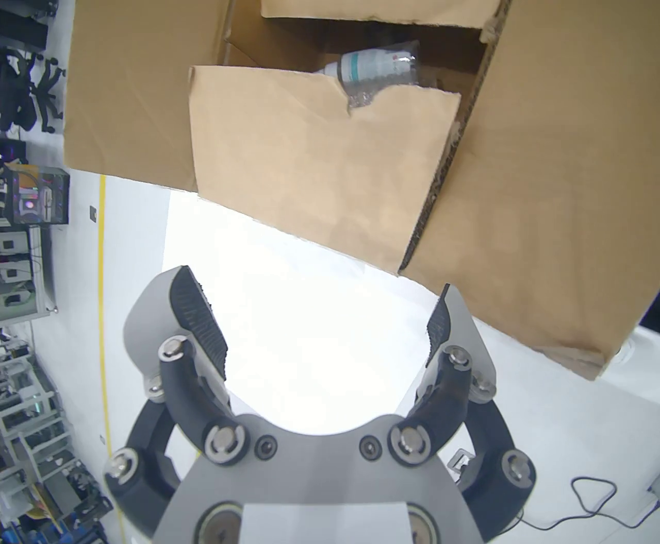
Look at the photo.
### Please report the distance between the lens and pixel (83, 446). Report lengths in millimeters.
3226

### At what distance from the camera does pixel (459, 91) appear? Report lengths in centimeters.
27.1

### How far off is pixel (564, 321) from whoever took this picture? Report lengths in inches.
4.7

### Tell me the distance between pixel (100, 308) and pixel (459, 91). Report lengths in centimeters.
287.1

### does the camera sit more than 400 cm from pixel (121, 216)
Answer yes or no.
no

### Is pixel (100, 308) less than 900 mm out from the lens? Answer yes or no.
no

